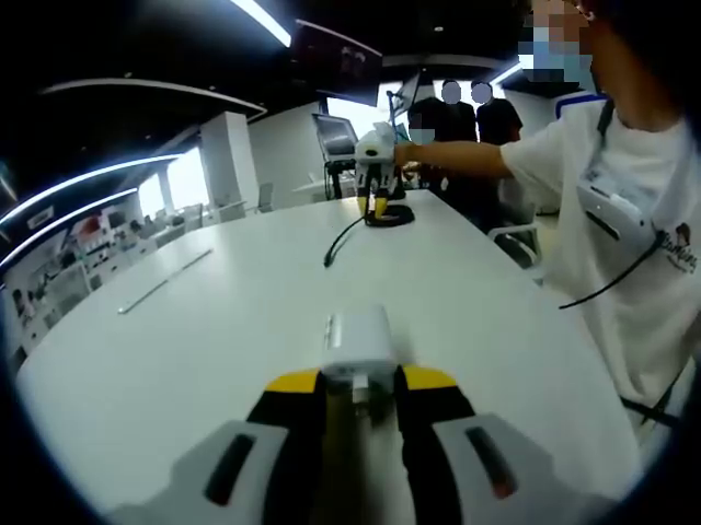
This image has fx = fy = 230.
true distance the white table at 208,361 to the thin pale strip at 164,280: 13.3 inches.
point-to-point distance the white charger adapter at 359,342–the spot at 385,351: 0.5 inches.
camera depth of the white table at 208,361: 5.8 inches.
